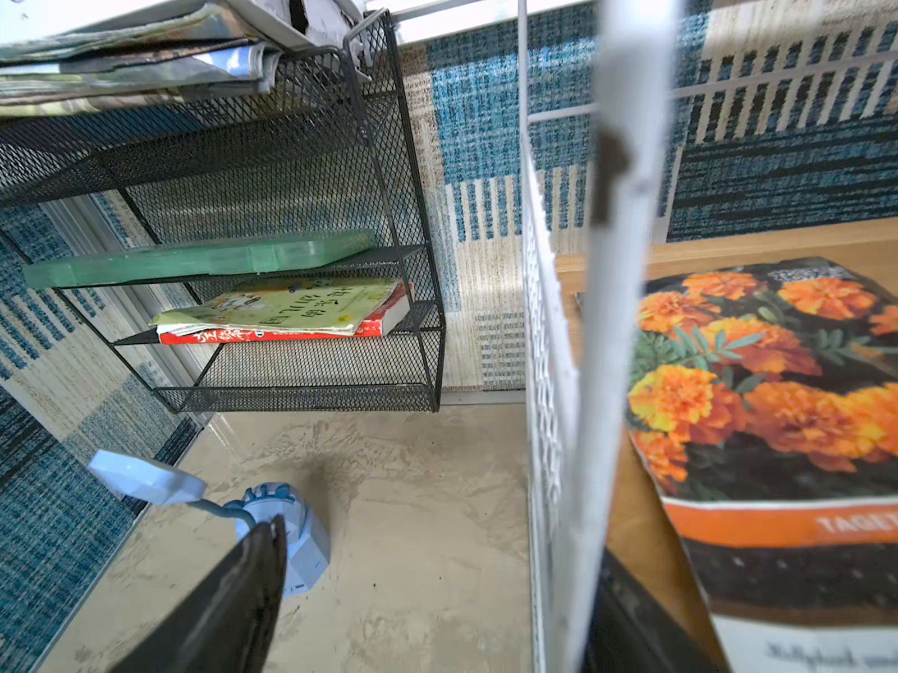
Prompt: In this image, is the marigold bag at pixel column 803, row 408 less than 5.4 cm from the tips of the fingers?
[1] No
[2] Yes
Response: [1]

